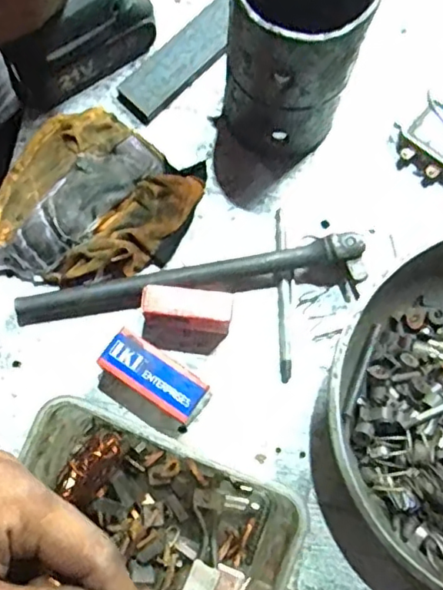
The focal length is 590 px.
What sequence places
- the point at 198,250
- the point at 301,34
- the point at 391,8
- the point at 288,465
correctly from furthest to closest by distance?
the point at 391,8 > the point at 198,250 > the point at 288,465 > the point at 301,34

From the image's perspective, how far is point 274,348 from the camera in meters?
0.44

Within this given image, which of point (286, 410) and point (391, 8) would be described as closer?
point (286, 410)

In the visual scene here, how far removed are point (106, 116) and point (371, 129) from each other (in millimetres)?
212

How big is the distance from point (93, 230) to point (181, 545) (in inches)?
9.30

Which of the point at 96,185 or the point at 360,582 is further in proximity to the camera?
the point at 96,185

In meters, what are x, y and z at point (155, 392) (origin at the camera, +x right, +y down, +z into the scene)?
(-0.045, 0.067, 0.392)

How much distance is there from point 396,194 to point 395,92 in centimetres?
8.6

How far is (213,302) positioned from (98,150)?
0.524 feet

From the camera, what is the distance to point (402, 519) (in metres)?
0.38

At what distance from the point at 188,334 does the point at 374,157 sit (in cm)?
20.7

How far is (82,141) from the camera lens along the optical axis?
0.47 m

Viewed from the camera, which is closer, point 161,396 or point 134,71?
point 161,396

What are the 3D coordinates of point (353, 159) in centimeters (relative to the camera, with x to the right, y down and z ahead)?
(10.4, -10.6, 48.5)

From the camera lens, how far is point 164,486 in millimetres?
396

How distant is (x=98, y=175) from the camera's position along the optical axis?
0.45m

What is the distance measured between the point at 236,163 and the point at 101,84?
0.430 ft

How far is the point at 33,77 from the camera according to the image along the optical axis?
0.45m

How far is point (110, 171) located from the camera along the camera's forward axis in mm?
453

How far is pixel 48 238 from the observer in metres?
0.44

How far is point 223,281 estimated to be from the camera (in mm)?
433

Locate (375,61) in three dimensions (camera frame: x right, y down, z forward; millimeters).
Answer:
(124, -188, 506)

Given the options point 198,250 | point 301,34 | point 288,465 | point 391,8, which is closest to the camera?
point 301,34
